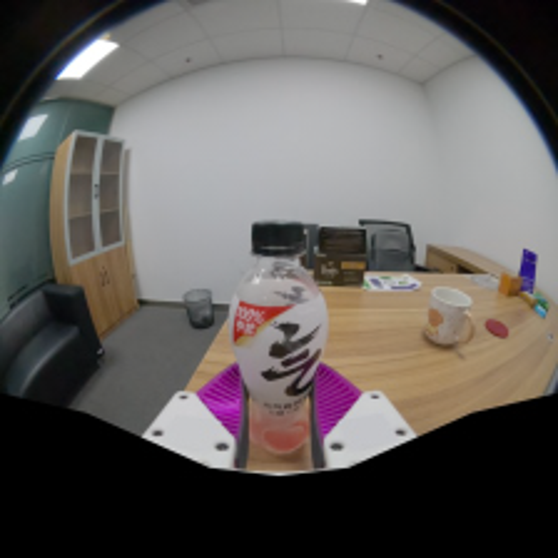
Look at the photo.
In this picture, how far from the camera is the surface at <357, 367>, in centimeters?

28.7 cm

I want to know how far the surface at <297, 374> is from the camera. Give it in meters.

0.104 m

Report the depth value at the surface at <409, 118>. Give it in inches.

52.5 in

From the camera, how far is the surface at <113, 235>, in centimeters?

160.6 cm

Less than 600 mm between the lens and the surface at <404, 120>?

no

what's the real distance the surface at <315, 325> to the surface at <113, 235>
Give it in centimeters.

225.0 cm

